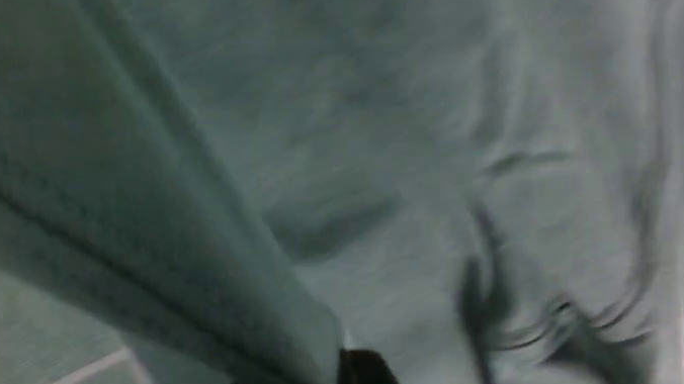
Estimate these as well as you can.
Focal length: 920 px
Q: Depth reading at pixel column 661, row 30? Give it in meters. Digits only.
A: 0.280
Q: how much farther is pixel column 467, row 319 compared to pixel column 41, row 323
Give it in meters. Digits only.
A: 0.046
Q: How far does pixel column 41, row 323 sit from pixel column 467, row 319? Give it in meters. Digits only.
A: 0.125
Q: Estimate, in the real 3D scene, the distance from pixel column 411, row 291 to pixel column 459, row 356. Give it in meters. Digits only.
A: 0.029
Q: Judging from the image, how far is pixel column 455, row 285 from pixel column 661, row 30? Give it in meters. Digits only.
A: 0.097
Q: How far back from the lens is pixel column 659, row 86? Give it in meters. Digits only.
A: 0.285
Q: Camera-to-pixel column 459, row 356 range? Give it in meters. Digits only.
A: 0.284
Q: What's the camera's distance to pixel column 455, row 285? Give it in meters. Digits only.
A: 0.276
